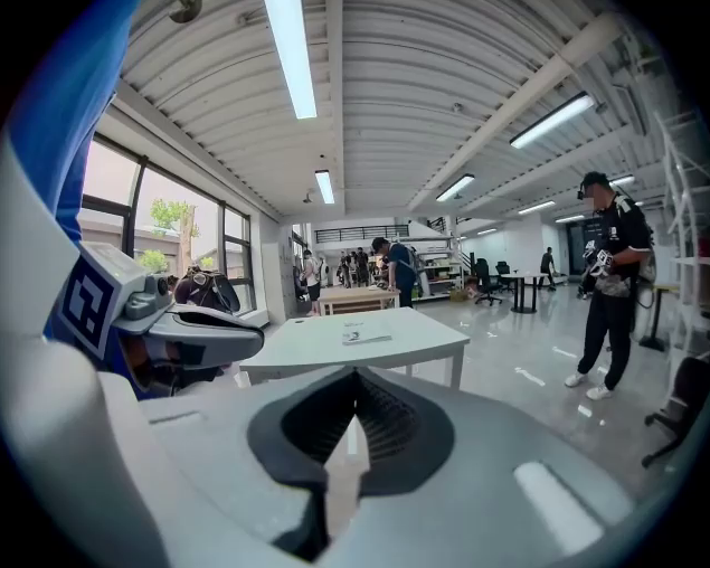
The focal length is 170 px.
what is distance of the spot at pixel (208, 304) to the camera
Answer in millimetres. It's 1470 millimetres away.
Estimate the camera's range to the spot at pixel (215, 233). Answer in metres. Somewhere near 2.475 metres.
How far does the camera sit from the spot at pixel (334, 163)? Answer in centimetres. It's about 250.4 centimetres away.
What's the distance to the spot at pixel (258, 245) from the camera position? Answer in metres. About 3.506 metres from the camera.
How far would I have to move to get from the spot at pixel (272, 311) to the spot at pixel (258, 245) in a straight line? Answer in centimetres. Around 153.0 centimetres.
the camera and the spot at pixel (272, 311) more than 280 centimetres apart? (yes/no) Yes
